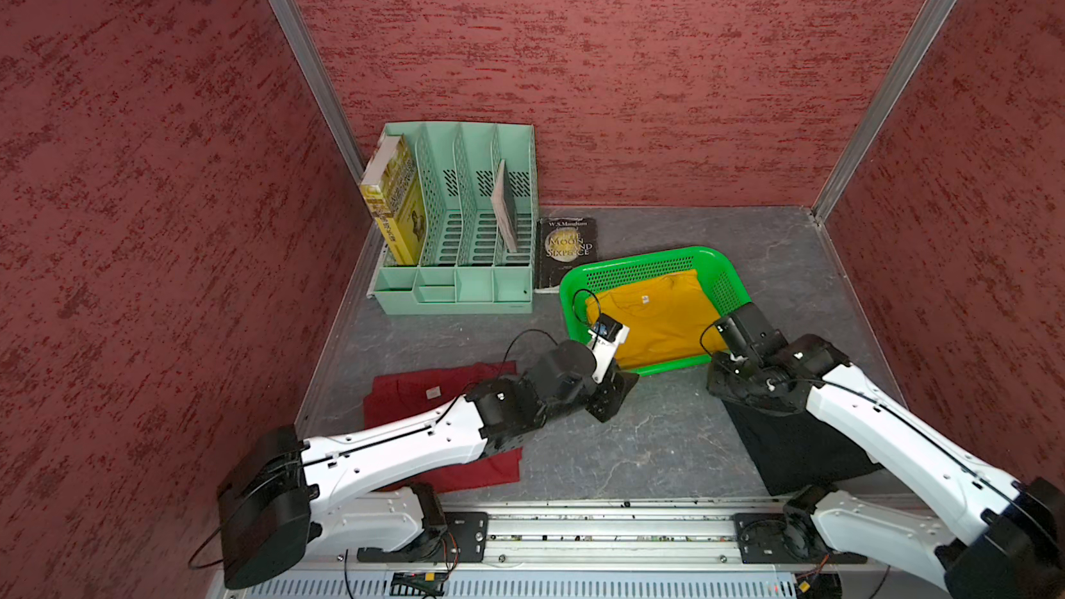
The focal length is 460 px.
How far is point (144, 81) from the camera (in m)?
0.597
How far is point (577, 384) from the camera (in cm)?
57.1
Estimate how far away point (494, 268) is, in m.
1.000
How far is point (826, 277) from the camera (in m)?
1.099
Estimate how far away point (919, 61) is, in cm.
91.5
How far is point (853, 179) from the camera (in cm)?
113.3
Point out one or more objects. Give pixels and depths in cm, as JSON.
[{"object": "yellow book", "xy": [391, 193], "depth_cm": 94.6}, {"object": "thin grey book", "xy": [502, 197], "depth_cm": 99.7}, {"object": "mint green desk organizer", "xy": [477, 182], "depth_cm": 115.3}]
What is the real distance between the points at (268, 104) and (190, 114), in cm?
17.6
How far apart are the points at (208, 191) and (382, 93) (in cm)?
41.6
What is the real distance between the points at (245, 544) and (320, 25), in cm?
87.9
